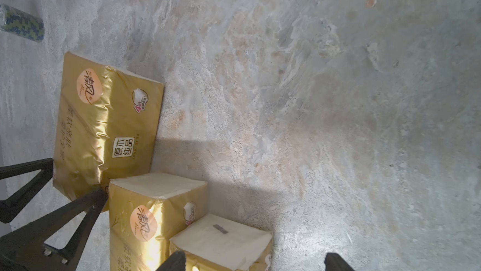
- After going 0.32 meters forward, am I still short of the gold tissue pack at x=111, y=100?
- no
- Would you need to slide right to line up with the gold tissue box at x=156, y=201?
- no
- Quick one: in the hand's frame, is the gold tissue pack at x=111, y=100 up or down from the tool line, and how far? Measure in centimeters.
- up: 4.8 centimeters
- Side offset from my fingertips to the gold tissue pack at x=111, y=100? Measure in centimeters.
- left: 15.3 centimeters
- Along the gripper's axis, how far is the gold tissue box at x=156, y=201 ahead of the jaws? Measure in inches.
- 2.7 inches
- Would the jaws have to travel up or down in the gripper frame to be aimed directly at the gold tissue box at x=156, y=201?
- down
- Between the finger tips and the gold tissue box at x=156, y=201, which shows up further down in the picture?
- the finger tips
